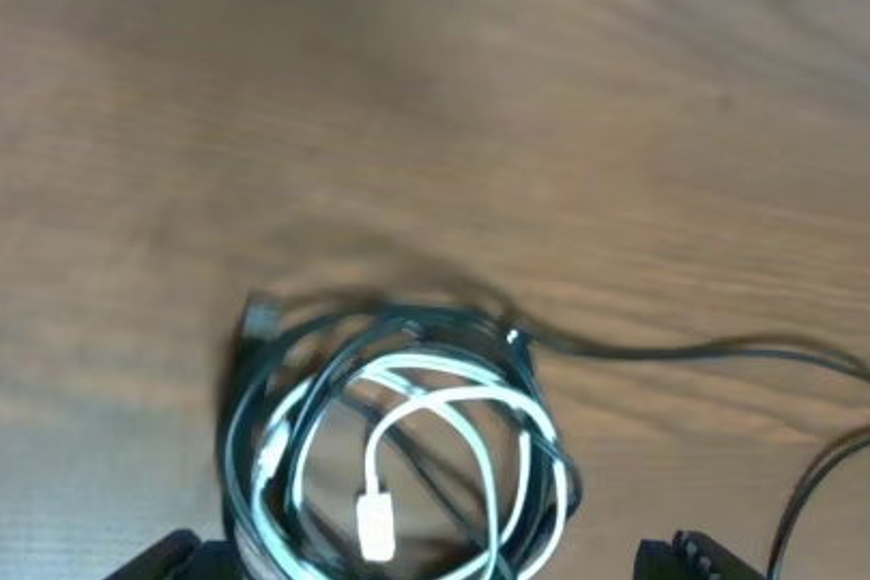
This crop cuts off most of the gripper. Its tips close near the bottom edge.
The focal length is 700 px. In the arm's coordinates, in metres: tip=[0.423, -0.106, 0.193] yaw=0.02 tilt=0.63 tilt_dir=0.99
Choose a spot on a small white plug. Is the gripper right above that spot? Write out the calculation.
Small white plug: at (377, 503)
Going straight down, the gripper lands at: (248, 429)
Gap right in the image ≈ 0.054 m
Gap up in the image ≈ -0.033 m
Image right, in the arm's axes = (cos(yaw), sin(yaw)) = (cos(0.02), sin(0.02)) = (1.000, 0.020)
Image up, in the arm's axes = (-sin(yaw), cos(yaw)) = (-0.020, 1.000)
Move = gap right × image right + gap up × image up = 0.054 × (1.000, 0.020) + (-0.033) × (-0.020, 1.000) = (0.055, -0.032) m
Goal = tip + move = (0.423, -0.106) + (0.055, -0.032) = (0.478, -0.138) m
Distance to move = √(0.055² + (-0.032)²) = 0.064 m
Lined up (within 0.02 m)? 0.064 ≥ 0.02, so no
